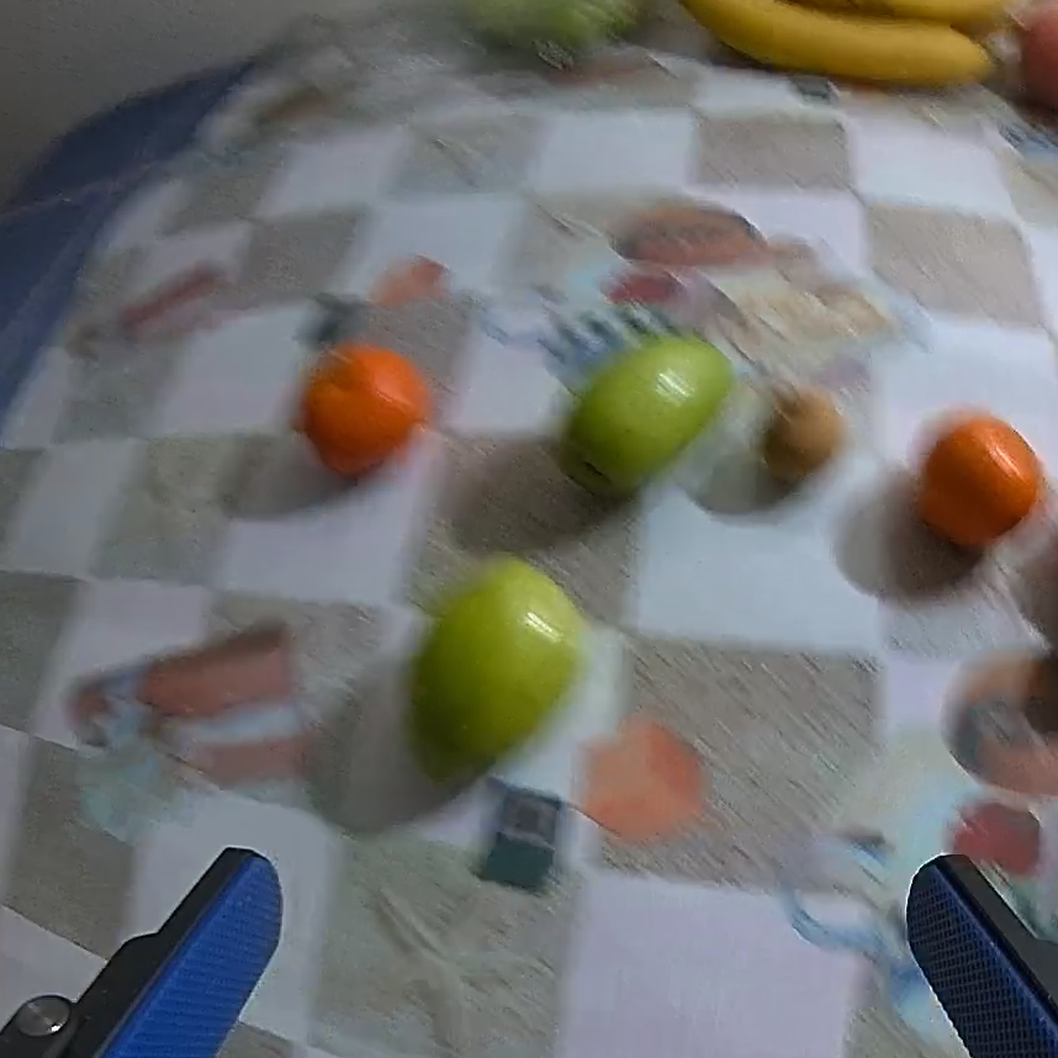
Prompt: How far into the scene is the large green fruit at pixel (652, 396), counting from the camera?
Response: Roughly 18.3 cm.

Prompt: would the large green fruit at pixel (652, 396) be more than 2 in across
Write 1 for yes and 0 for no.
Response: 0

